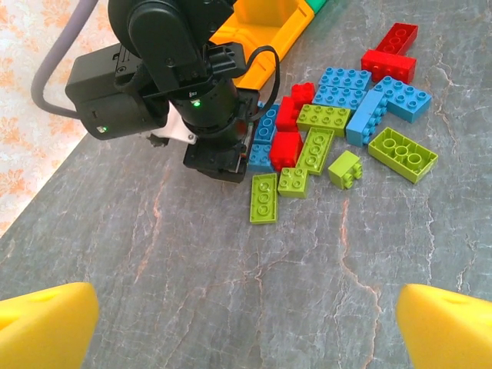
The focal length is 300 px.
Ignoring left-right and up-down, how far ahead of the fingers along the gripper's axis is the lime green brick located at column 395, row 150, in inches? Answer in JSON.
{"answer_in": 9.9}
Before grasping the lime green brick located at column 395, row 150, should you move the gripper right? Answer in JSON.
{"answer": true}
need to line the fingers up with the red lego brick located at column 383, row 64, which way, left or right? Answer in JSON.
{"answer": "right"}
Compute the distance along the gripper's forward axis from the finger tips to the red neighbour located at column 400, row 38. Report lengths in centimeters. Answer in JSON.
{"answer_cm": 39.0}
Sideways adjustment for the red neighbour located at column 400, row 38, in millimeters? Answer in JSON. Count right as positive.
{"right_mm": 209}
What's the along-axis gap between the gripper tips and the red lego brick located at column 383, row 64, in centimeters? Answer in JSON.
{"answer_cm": 34.8}
